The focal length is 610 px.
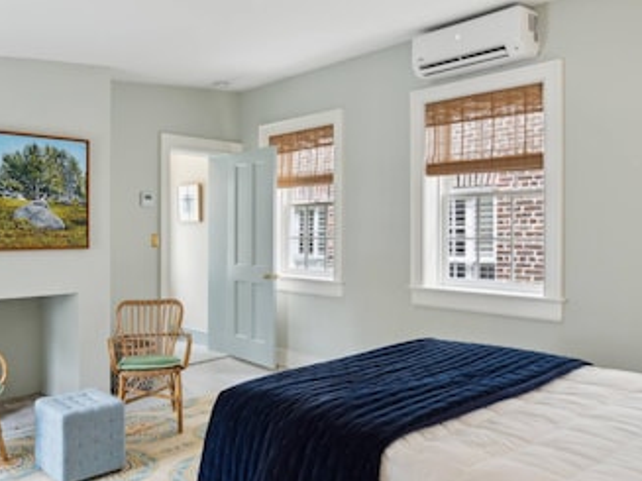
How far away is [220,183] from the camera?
228 inches

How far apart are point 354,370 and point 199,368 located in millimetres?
3187

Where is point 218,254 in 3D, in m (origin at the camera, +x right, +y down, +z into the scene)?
(-1.00, 0.13, 5.85)

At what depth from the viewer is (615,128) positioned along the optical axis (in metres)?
3.53

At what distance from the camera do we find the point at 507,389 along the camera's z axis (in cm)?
252

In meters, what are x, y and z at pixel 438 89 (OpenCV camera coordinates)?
(0.78, -1.03, 4.28)

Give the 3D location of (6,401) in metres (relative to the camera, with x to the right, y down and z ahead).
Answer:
(-2.47, 1.26, 4.59)

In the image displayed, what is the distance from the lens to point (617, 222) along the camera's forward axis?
139 inches

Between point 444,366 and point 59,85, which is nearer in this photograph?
point 444,366

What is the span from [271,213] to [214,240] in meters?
0.86

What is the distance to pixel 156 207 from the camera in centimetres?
545

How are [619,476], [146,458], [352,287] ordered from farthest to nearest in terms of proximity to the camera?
[352,287] → [146,458] → [619,476]

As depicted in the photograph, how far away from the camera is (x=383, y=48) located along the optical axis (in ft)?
15.0

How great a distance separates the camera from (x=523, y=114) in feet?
13.0

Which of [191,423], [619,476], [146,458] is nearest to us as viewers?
[619,476]

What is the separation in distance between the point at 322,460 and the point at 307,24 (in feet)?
9.23

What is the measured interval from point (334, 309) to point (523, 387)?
8.48ft

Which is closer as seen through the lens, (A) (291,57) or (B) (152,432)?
(B) (152,432)

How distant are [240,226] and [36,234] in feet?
6.22

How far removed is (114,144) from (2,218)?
53.1 inches

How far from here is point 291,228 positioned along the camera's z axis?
5.60m

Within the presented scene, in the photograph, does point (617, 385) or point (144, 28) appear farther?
point (144, 28)

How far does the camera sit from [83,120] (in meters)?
4.50
